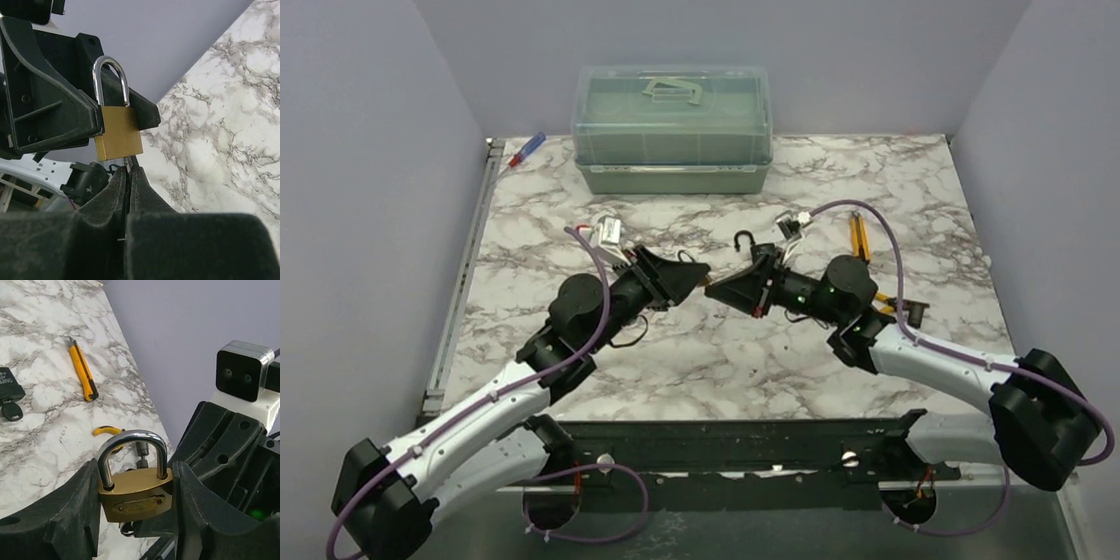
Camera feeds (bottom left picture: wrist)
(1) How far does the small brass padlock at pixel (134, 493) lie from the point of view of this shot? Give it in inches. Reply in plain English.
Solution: The small brass padlock at pixel (134, 493) has a depth from the camera of 5.0 inches.
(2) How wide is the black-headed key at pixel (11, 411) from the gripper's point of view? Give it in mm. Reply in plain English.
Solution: Side to side, the width of the black-headed key at pixel (11, 411) is about 30 millimetres.
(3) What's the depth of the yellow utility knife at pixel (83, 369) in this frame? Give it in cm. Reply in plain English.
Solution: The distance from the camera to the yellow utility knife at pixel (83, 369) is 57.5 centimetres.
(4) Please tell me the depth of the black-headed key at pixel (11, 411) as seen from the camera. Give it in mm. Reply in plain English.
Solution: The distance between the lens and the black-headed key at pixel (11, 411) is 390 millimetres.
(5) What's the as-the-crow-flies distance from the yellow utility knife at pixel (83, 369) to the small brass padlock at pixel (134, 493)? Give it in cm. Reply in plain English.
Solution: The yellow utility knife at pixel (83, 369) and the small brass padlock at pixel (134, 493) are 49.3 centimetres apart.
